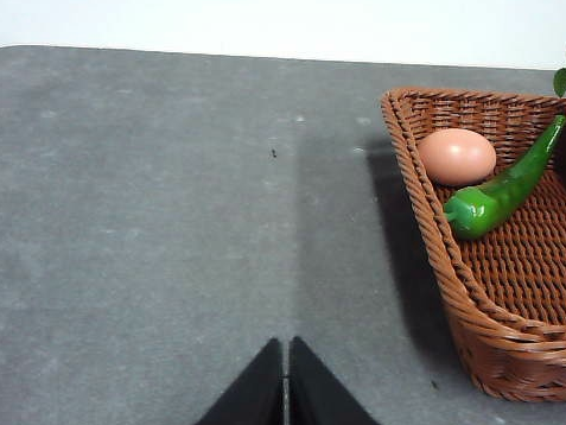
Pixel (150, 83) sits 61.5 cm from the camera.
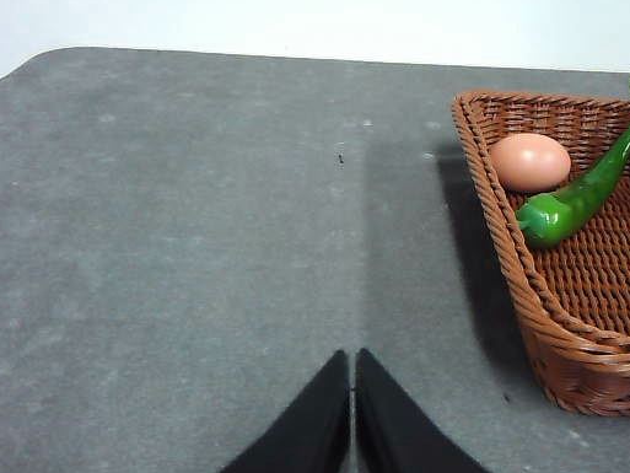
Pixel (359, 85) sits 64.0 cm from the camera.
